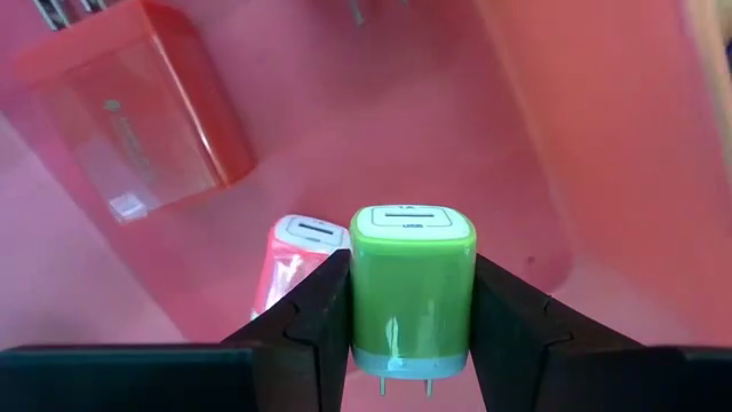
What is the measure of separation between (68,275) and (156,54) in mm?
113

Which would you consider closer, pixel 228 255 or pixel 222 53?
pixel 222 53

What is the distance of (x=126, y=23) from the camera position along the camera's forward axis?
9.6 cm

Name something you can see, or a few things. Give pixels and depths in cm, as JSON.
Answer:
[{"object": "red charger", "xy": [143, 109], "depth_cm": 10.3}, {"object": "green charger", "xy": [411, 287], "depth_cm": 7.9}]

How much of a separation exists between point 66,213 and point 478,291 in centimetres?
15.6

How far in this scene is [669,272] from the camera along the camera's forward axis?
142mm

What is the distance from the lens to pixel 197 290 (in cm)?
15.3

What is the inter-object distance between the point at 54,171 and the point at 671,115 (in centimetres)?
22.0

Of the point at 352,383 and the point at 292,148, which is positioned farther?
the point at 352,383

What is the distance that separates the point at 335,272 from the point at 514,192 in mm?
78

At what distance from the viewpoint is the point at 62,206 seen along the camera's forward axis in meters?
0.143

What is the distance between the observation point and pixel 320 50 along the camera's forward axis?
4.74 inches

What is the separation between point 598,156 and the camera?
0.417 feet

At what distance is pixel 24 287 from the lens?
0.517 ft

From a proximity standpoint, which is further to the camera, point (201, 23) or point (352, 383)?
point (352, 383)

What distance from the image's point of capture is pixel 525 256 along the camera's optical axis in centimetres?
14.2

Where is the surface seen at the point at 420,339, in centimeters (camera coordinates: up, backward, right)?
(-2.9, -8.2, 1.1)

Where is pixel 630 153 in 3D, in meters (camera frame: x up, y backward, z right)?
(0.019, -0.126, 0.090)
